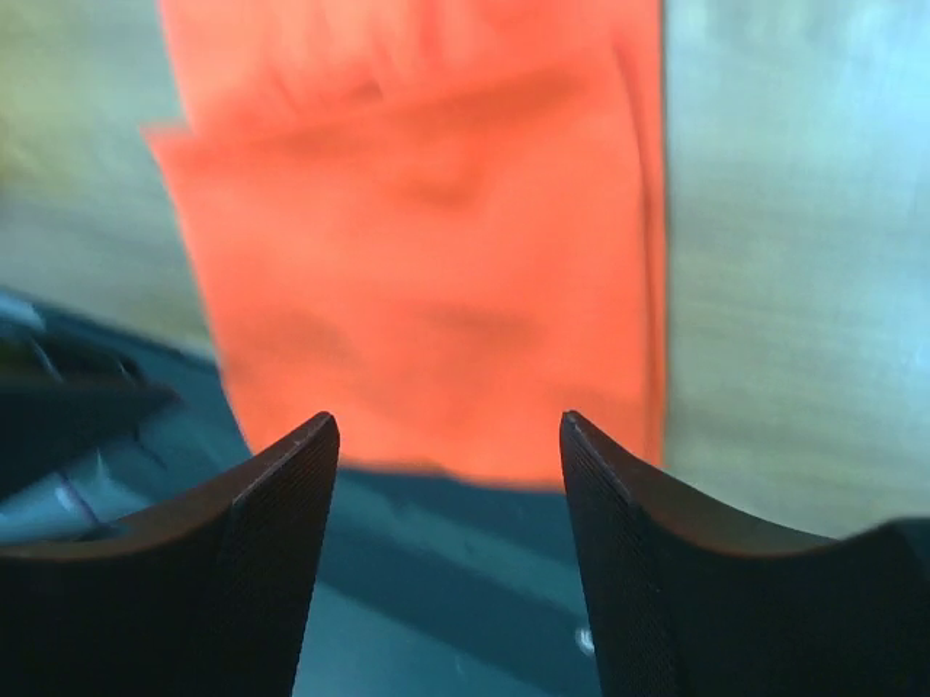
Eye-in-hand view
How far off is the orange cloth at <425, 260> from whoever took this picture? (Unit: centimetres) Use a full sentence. The estimated depth of the orange cloth at <425, 260> from the camera is 26.0 cm.
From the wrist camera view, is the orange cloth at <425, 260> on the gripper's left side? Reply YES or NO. YES
